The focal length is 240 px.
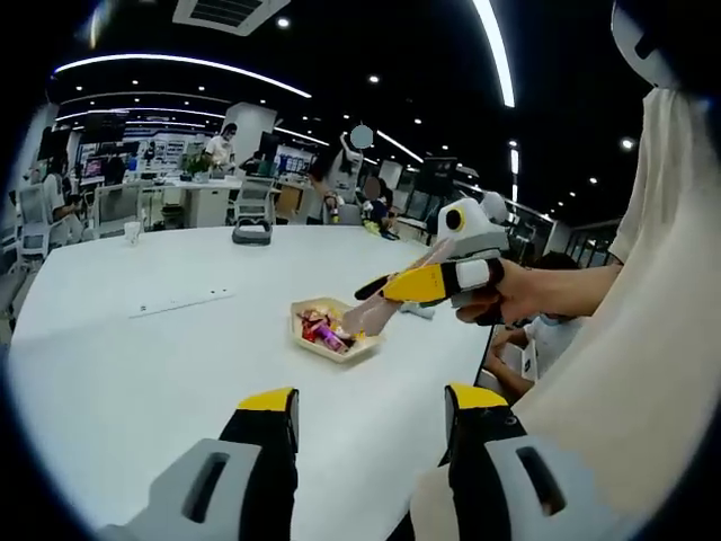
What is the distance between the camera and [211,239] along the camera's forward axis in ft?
2.63

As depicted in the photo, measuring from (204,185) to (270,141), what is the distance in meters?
1.61

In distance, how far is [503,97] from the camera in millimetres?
1737

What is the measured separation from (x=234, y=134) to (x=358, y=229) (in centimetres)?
328.2

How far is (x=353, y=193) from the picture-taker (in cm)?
176.2

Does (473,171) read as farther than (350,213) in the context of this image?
Yes

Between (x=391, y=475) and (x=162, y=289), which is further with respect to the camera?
(x=162, y=289)

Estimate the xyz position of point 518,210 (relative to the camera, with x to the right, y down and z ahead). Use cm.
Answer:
(362.1, -161.8, 476.3)

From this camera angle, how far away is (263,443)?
6.1cm

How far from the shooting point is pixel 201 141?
387.9cm

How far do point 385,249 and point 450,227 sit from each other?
114.2cm

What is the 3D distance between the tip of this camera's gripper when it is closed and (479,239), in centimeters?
17.9

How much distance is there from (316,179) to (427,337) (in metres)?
1.41

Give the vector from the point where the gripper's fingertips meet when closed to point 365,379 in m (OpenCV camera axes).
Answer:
(-0.003, 0.141, 0.297)

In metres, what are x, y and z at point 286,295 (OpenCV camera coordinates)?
(-0.219, 0.049, 0.615)

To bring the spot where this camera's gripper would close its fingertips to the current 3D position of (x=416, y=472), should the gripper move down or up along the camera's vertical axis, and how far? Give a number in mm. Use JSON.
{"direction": "down", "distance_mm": 230}

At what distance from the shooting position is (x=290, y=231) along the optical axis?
119.8 centimetres

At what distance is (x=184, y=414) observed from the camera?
8.61 inches

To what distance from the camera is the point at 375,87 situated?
10.534 ft

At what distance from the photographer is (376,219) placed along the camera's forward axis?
1.81m

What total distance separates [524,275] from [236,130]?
175.26 inches

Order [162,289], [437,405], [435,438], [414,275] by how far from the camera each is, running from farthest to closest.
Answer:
1. [162,289]
2. [437,405]
3. [435,438]
4. [414,275]

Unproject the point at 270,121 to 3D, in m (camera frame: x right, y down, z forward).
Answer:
(-2.319, -3.720, 4.454)

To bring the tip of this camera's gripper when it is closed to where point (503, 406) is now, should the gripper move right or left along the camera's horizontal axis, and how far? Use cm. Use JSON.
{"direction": "right", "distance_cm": 5.8}

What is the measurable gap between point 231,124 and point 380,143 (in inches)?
136.94

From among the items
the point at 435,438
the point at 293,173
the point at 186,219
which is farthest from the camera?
the point at 293,173
